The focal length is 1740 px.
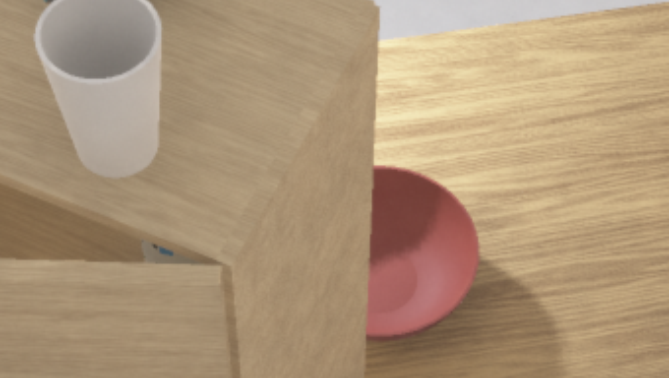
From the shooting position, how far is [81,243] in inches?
50.08

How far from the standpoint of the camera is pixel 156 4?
44.75 inches

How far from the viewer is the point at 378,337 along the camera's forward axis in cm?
163.1

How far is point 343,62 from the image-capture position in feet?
3.648

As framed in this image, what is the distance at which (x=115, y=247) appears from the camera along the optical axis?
4.167 feet
